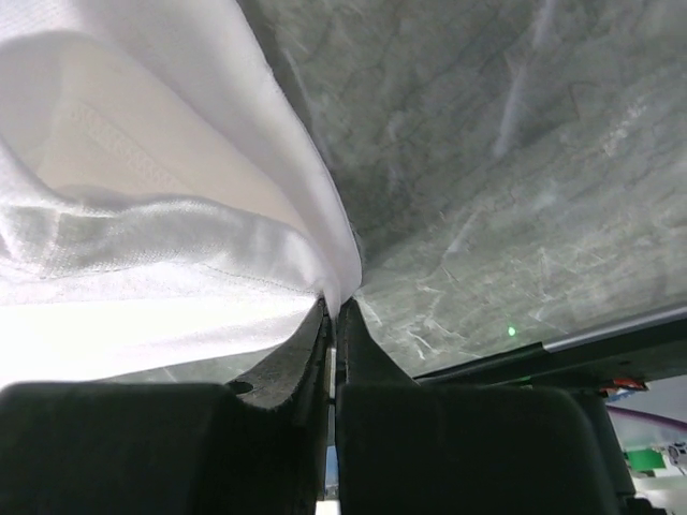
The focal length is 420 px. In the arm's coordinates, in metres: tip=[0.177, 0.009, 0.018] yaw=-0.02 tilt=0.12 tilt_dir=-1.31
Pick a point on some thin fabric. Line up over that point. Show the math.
Thin fabric: pixel (161, 204)
Spot straight below the gripper: (336, 288)
Gap right in the image: about -0.044 m
Gap up in the image: about 0.051 m
Image right, in the arm's axes = (cos(yaw), sin(yaw)) = (cos(-0.02), sin(-0.02)) = (1.000, -0.020)
Image up, in the arm's axes = (-sin(yaw), cos(yaw)) = (0.020, 1.000)
Move = gap right * image right + gap up * image up = -0.044 * (1.000, -0.020) + 0.051 * (0.020, 1.000) = (-0.043, 0.052) m
Goal = tip + move = (0.177, 0.009) + (-0.043, 0.052) = (0.134, 0.061) m
Length of the move = sqrt((-0.043)^2 + 0.052^2) = 0.067 m
Lined up before the move (within 0.02 m)? 0.067 >= 0.02, so no
